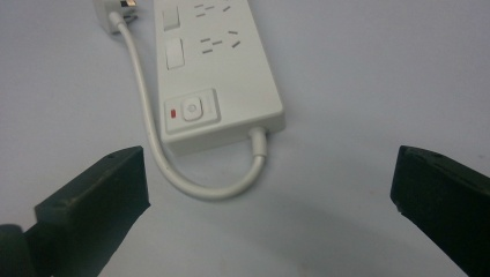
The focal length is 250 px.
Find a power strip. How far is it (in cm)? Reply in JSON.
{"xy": [220, 99], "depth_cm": 17.5}
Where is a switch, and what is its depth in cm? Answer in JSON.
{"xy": [191, 104], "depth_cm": 17.4}
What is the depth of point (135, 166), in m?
0.08
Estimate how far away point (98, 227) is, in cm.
6.7
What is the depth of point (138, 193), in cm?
8.5
